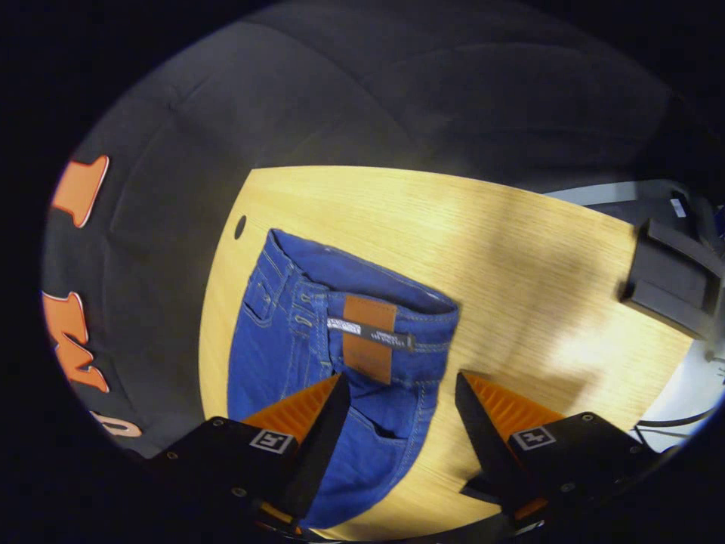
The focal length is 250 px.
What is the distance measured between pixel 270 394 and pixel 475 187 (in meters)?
0.342

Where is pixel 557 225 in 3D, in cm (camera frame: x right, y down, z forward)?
(12.5, -3.6, 11.5)

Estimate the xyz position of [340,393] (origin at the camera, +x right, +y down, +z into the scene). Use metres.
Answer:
(-0.016, 0.083, 0.129)

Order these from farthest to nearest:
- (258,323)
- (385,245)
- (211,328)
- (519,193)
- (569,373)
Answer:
1. (211,328)
2. (258,323)
3. (385,245)
4. (519,193)
5. (569,373)

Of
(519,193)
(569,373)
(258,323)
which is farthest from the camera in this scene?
(258,323)

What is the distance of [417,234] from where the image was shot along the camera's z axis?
0.185 m

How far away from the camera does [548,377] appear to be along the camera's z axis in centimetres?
10.0

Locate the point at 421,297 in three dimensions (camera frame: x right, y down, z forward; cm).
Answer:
(4.1, 2.0, 16.3)

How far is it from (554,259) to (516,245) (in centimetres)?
2.8

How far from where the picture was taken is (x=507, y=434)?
5.8 centimetres

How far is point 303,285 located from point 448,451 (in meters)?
0.202

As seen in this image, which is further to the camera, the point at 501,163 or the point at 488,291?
the point at 501,163

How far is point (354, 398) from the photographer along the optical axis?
162 mm

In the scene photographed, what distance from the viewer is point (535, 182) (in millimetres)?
590

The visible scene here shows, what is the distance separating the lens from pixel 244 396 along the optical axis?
0.323m

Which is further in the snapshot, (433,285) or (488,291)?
(433,285)

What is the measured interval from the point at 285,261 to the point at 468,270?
0.212m

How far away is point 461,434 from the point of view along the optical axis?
123 millimetres

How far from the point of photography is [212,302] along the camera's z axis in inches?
20.80

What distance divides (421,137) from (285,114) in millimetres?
384

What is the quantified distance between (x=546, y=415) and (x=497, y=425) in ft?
0.082

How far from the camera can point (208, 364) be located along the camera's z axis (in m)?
0.529

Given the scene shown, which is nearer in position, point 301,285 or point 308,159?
point 301,285
